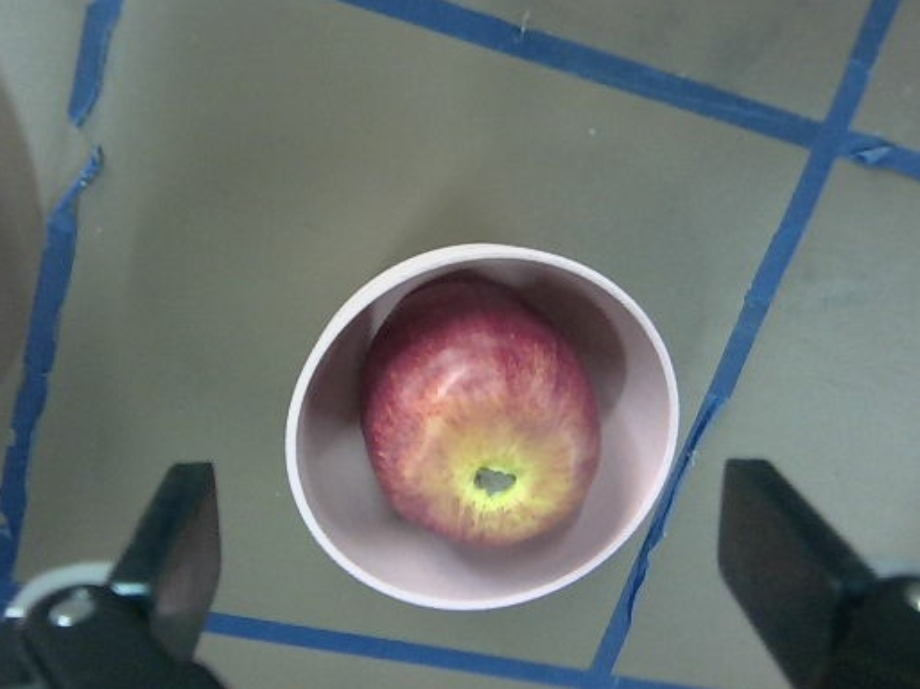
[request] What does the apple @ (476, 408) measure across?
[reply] about 6.8 cm
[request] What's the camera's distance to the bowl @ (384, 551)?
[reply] about 27.0 cm
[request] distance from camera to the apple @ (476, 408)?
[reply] about 23.1 cm
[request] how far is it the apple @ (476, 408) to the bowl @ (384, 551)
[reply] about 7.0 cm
